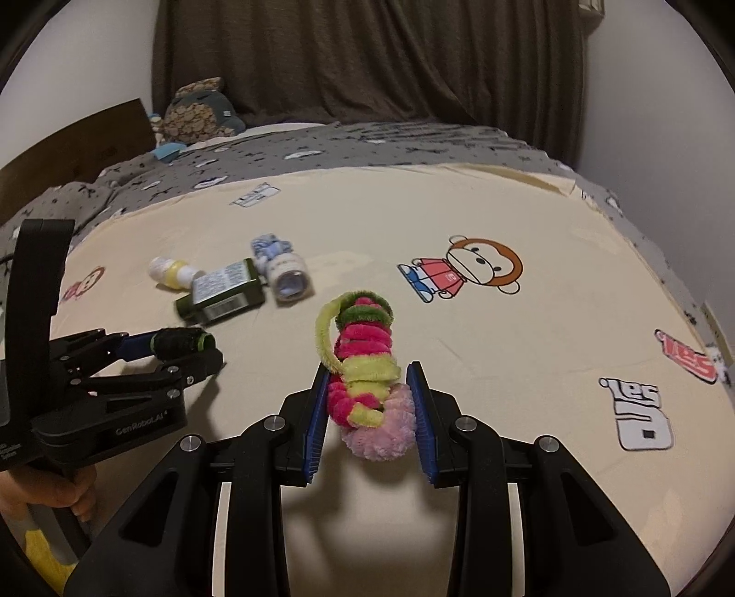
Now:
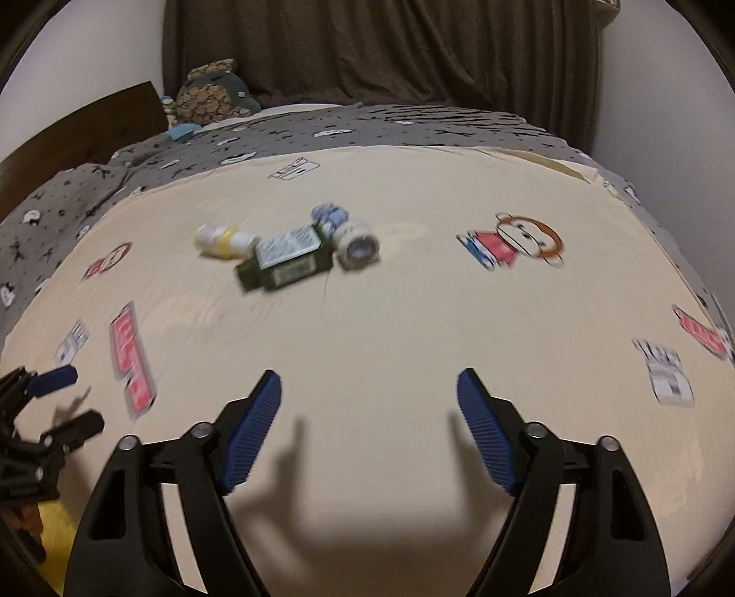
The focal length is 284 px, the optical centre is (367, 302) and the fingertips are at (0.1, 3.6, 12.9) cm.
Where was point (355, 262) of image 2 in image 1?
[285, 298]
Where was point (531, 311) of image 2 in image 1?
[468, 351]
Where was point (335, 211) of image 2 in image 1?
[273, 244]
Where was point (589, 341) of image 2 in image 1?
[540, 386]
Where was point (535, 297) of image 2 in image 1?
[477, 333]
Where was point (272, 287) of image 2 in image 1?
[206, 321]
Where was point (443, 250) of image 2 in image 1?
[379, 282]
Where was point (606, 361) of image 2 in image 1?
[560, 410]
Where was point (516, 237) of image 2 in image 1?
[468, 262]
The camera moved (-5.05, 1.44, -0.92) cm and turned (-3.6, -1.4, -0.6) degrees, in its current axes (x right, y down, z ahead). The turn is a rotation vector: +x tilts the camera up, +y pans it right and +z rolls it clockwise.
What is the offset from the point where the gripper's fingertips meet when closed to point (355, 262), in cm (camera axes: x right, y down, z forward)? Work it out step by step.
Match in image 1: (285, 298)
Lens distortion: small
With the camera's turn undone = (285, 298) rotated by (3.6, 1.4, 0.6) degrees = (292, 279)
Disparity in x = 292 - 355 = -63 px
Pixels from centre = 292 - 367 = -75 px
Depth = (focal length × move right - pixels from centre × move ahead) / disparity = (284 × (-5.05) - (-75) × (-0.92)) / (-63) = (-1434.2 - 69) / (-63) = -1503.2 / (-63) = 23.9 cm
Right of the camera = (x - centre x) × depth / focal length = (355 - 367) × 23.9 / 284 = -1.0 cm
Down from the camera = (y - centre y) × depth / focal length = (262 - 302) × 23.9 / 284 = -3.4 cm
From the fingertips = (right, down, depth) - fingertips = (-1.0, -3.4, 23.9) - (0.1, 3.6, 12.9) = (-1.1, -7.0, 11.0) cm
Between the fingers? no
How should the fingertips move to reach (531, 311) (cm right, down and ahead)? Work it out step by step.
Match in image 1: (468, 351)
Lens distortion: too large to triangulate
Depth ≈ 18.6 cm
Right of the camera ≈ 12.2 cm
Down from the camera ≈ 0.7 cm
From the fingertips = (right, down, depth) - fingertips = (12.2, 0.7, 18.6) - (0.1, 3.6, 12.9) = (12.1, -2.9, 5.7) cm
Between the fingers? no
